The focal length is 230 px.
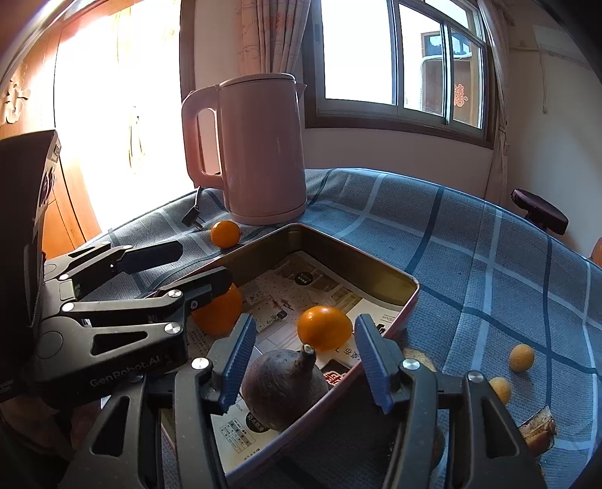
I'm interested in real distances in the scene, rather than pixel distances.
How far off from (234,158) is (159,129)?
0.99 meters

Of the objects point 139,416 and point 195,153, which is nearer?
point 139,416

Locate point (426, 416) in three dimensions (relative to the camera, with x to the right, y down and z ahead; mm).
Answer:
(32, 42, 44)

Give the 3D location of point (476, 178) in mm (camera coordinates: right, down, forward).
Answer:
(1538, -720, 1531)

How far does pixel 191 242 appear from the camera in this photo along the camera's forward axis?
0.955 feet

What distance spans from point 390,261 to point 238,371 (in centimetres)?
22.5

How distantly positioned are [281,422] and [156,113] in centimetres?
130.7

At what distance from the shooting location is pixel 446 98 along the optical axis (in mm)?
1137

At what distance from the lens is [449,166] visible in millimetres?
1370

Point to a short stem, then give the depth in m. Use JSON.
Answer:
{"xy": [306, 356], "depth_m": 0.104}

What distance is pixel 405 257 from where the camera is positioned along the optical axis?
0.27m

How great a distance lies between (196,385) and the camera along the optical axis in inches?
2.42

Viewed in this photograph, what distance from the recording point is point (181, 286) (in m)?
0.11

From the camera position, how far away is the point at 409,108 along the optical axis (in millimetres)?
1113

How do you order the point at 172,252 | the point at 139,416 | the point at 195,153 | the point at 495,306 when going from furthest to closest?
the point at 195,153, the point at 495,306, the point at 172,252, the point at 139,416

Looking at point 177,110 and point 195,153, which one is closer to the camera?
point 195,153

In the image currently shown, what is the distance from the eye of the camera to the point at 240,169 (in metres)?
0.31

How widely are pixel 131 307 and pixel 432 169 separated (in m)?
1.71
